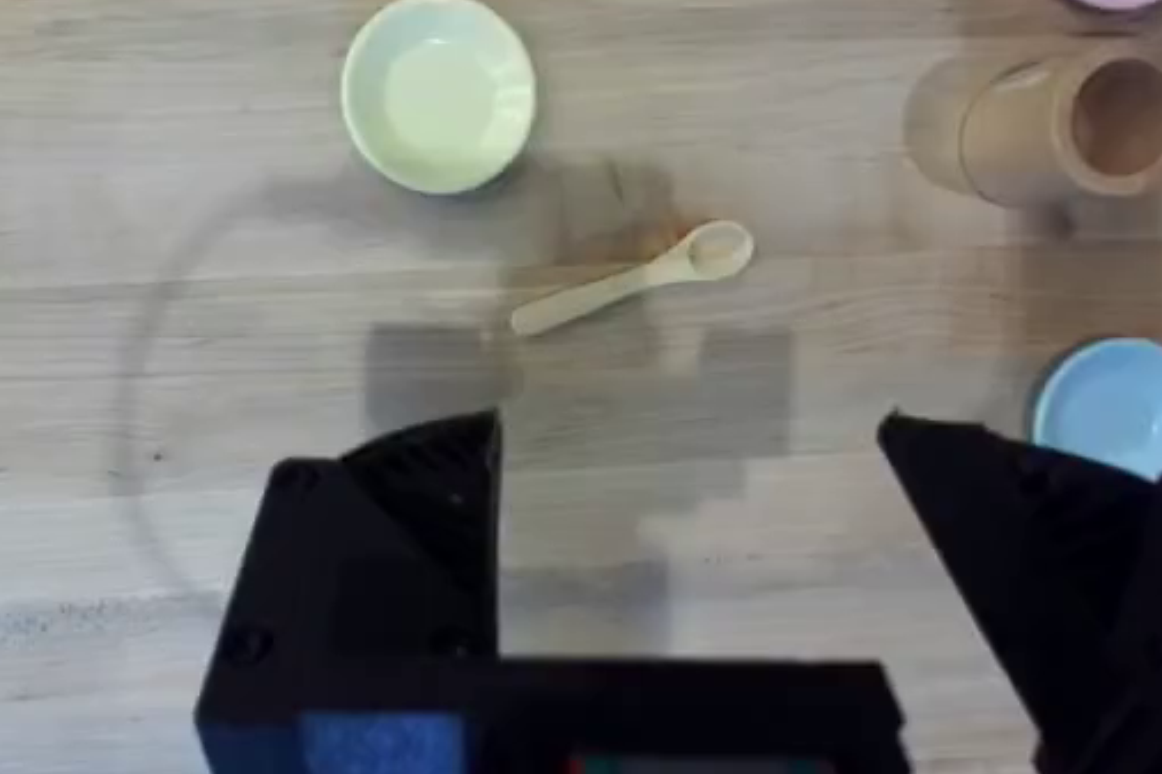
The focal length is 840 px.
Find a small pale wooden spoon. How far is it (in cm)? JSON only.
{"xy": [632, 279], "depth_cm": 36.6}
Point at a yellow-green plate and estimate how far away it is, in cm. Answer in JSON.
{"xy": [439, 90], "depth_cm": 35.2}
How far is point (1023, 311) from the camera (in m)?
0.384
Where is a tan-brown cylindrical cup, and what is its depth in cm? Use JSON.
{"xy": [1057, 122], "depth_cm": 31.8}
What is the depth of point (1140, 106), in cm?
33.2
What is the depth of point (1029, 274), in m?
0.382
